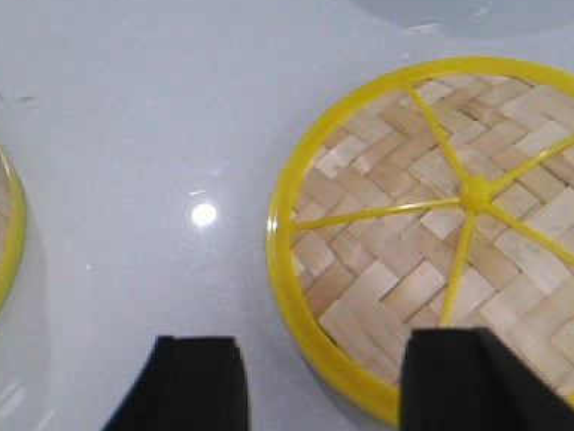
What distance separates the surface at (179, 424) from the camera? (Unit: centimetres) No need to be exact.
9
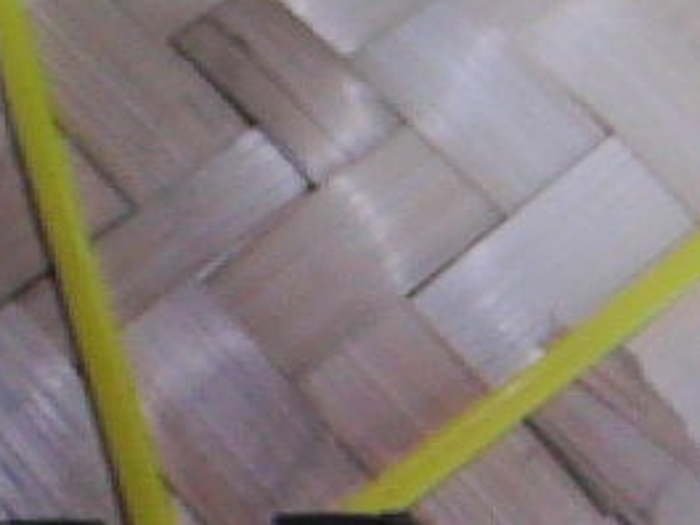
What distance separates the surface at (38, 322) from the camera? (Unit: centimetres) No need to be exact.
14
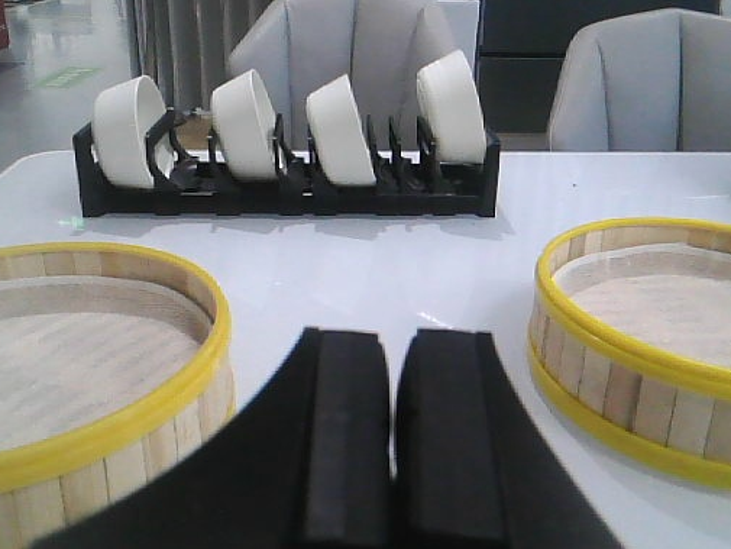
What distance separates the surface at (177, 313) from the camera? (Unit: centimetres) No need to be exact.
47
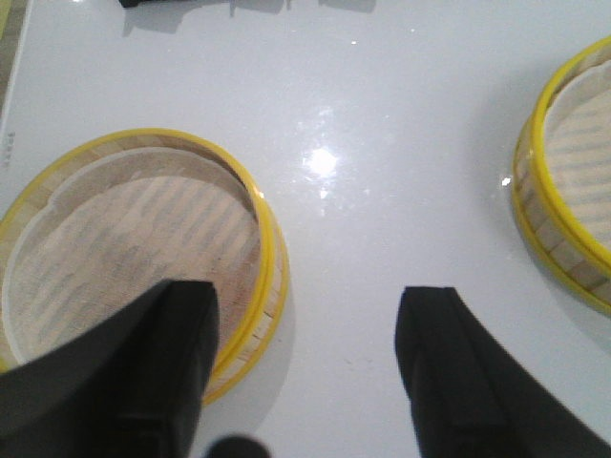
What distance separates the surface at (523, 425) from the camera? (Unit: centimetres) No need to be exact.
7
